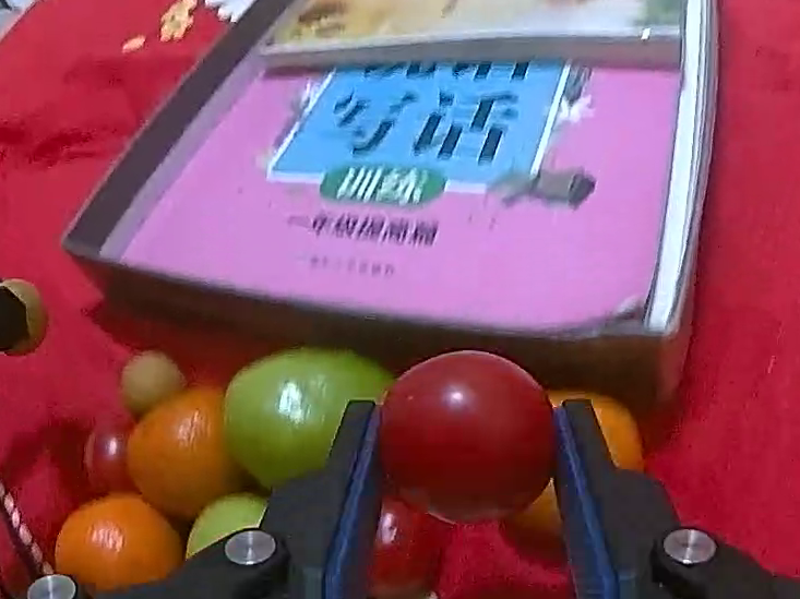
Prompt: Does nudging the glossy red fruit near (465, 426) on its left side, as the camera sees it, move it closer or farther, relative to the green fruit near (289, 400)? Return JSON.
Response: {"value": "farther"}

Prompt: With x increasing toward the image's left edge, which of the green fruit near (289, 400) or the glossy red fruit near (465, 426) has the smaller x? Return JSON.
Response: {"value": "the glossy red fruit"}

Prompt: If the green fruit near (289, 400) and the glossy red fruit near (465, 426) were lined up directly in front of the lens without changing how far each is from it, which would stay fully visible, the green fruit near (289, 400) or the glossy red fruit near (465, 426)? Return JSON.
Response: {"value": "the glossy red fruit"}

